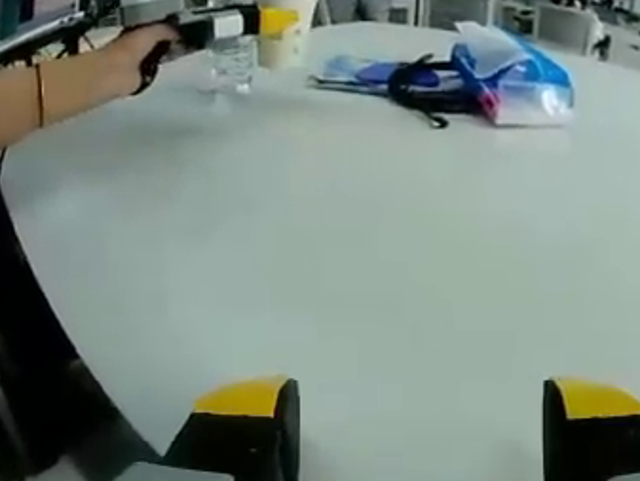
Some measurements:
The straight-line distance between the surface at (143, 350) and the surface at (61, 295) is 0.080 meters.
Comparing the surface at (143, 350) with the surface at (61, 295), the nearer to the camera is the surface at (143, 350).
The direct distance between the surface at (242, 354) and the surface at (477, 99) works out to 0.368 meters.
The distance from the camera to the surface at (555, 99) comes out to 0.356 meters.
